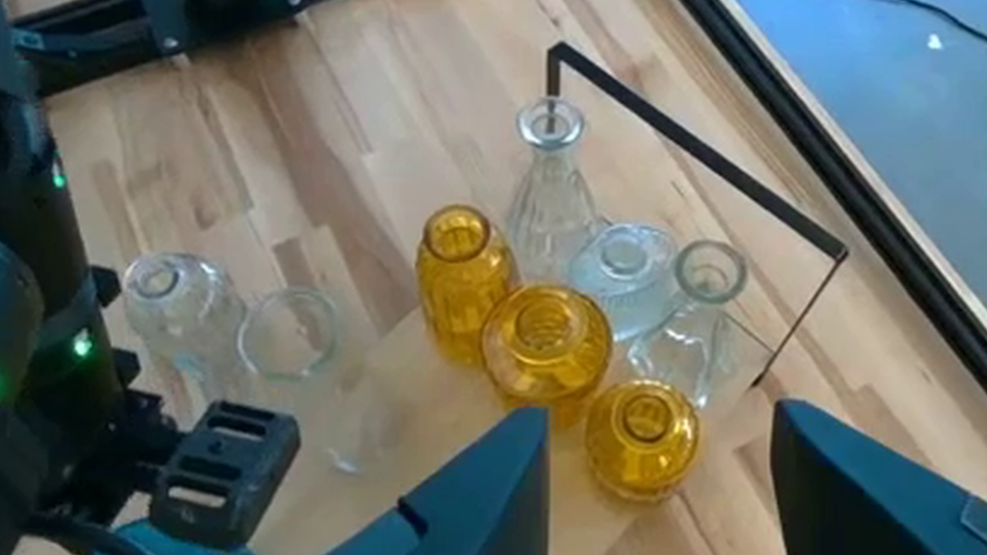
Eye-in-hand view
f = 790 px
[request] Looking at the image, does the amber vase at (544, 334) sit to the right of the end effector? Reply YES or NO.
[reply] NO
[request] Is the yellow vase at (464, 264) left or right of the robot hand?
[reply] left
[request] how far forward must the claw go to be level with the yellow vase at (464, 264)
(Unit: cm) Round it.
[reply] 31
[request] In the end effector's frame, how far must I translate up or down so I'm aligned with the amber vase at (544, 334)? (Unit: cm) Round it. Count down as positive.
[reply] 11
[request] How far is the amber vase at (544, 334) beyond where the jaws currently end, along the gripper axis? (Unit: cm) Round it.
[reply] 29
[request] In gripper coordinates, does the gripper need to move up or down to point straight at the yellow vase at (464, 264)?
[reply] down
